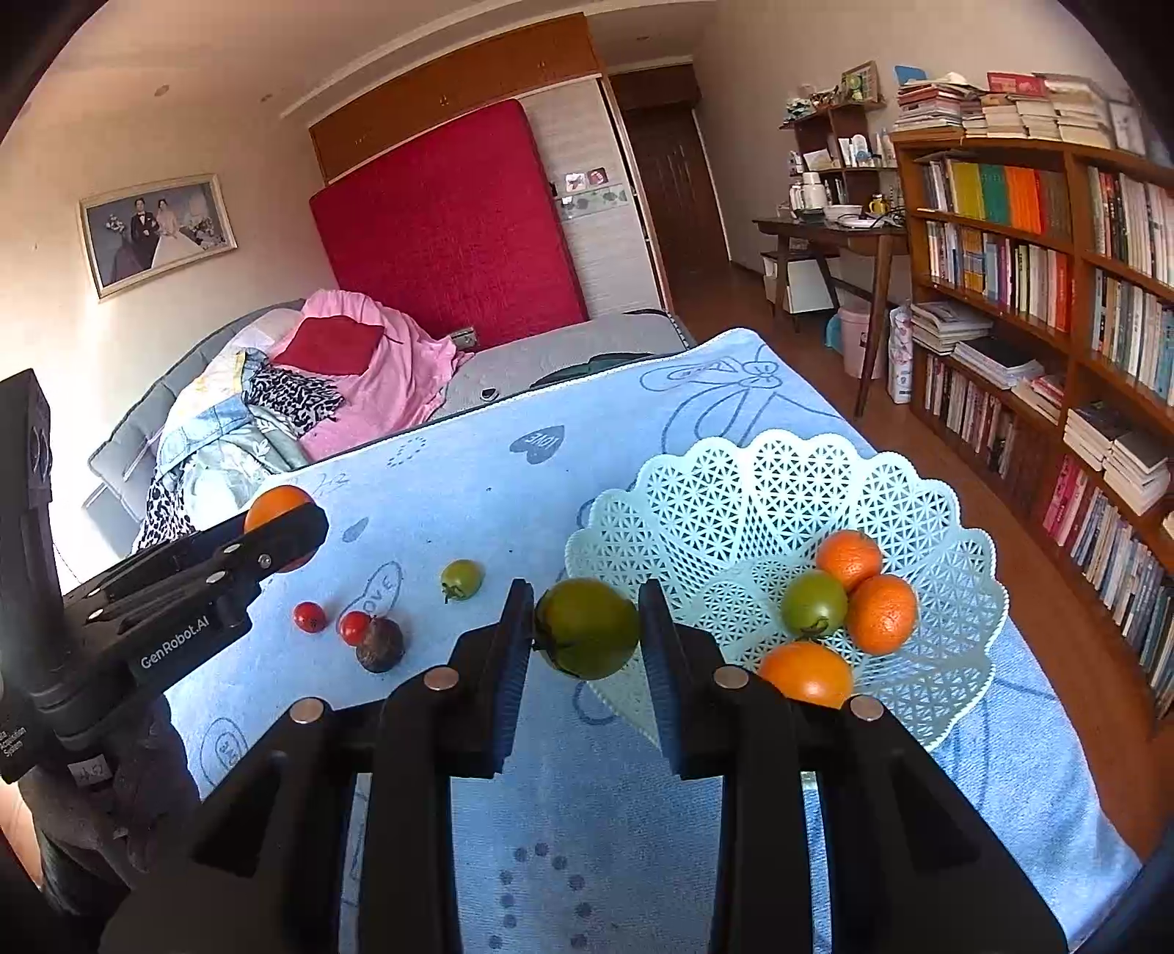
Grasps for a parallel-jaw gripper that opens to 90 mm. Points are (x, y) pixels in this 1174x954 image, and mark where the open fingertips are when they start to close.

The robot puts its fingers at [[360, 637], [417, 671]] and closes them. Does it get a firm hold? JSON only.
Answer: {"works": true}

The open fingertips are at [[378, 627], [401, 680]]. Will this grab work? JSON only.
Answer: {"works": true}

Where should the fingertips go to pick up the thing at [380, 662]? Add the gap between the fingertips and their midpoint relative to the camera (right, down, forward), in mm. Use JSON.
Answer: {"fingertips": [[357, 638], [395, 696]], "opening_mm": 74, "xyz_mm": [-141, 125, 267]}

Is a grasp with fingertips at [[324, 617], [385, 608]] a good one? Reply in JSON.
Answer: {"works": false, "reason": "finger_hits_object"}

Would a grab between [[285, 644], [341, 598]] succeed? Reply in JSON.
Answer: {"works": true}

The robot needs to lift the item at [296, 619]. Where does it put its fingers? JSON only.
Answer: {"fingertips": [[288, 625], [340, 619]]}

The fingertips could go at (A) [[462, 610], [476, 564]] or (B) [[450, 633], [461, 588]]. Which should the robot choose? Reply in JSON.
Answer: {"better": "A", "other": "finger_hits_object"}

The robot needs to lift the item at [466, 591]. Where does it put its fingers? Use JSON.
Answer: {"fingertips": [[435, 605], [495, 569]]}

